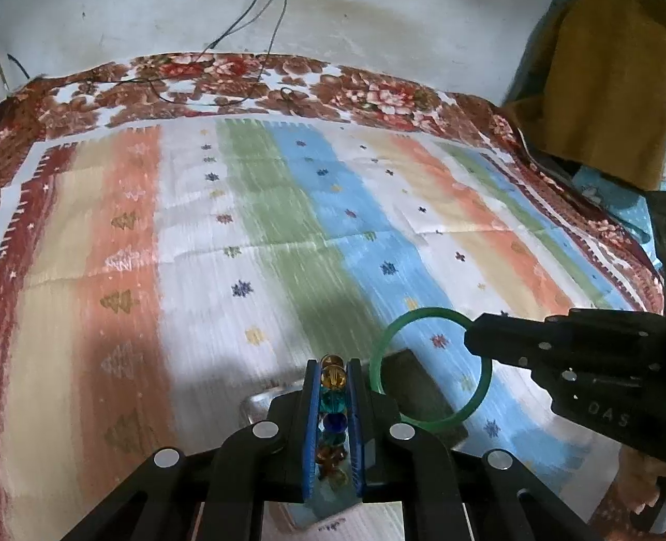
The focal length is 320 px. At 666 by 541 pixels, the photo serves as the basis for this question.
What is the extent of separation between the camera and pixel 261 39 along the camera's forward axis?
2.753 ft

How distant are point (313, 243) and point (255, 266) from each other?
0.088 metres

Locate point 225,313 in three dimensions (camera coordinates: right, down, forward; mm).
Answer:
(-106, 42, 300)

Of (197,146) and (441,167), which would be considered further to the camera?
(441,167)

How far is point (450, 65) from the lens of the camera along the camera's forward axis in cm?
109.3

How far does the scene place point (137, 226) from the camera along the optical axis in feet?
1.140

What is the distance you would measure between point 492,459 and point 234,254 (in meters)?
0.342

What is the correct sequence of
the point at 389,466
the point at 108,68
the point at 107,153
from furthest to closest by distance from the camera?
the point at 108,68 > the point at 107,153 > the point at 389,466

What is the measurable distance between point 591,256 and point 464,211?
480mm

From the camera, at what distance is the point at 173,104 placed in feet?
2.051

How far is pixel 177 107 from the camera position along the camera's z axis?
2.025ft

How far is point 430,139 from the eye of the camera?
2.907 ft

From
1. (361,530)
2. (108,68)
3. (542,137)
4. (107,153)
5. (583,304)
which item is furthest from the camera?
(542,137)

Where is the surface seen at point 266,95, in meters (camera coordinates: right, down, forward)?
(-0.181, -0.488, 0.776)

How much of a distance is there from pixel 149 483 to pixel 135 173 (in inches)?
19.85

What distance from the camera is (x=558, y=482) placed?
229 mm

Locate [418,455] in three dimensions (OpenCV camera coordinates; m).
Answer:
(0.021, 0.044, 0.064)

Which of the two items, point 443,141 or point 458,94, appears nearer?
point 443,141

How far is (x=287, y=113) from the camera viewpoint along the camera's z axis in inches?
28.59

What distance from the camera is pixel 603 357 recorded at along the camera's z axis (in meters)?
0.102

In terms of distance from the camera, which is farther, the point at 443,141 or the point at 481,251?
the point at 443,141

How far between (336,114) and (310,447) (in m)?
0.879
